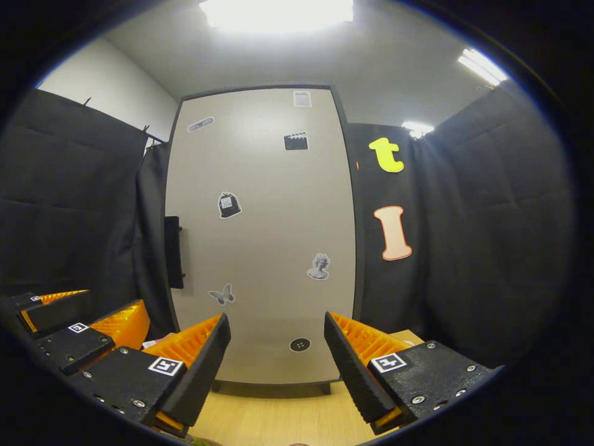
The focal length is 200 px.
Depth reading at the spot at pixel [148, 259]? (in centimetres)
=> 69.3 cm
What's the distance from my viewpoint to the spot at pixel [359, 101]? (in centimetres)
=> 125.8 cm
For this image, is the spot at pixel [351, 346] less than 20 cm away from the camera? (yes/no)
=> Yes
Pick the nearer of the spot at pixel [441, 260] and the spot at pixel [355, 111].
=> The spot at pixel [441, 260]
What's the range from the camera to the spot at pixel [140, 186]? (in centimetres)
=> 70.1 cm
How far is the spot at pixel [140, 186] to the spot at pixel [351, 346]? (in centimetres)
=> 101.5 cm
The spot at pixel [369, 365] — depth? (in centimetres)
=> 6.6 cm
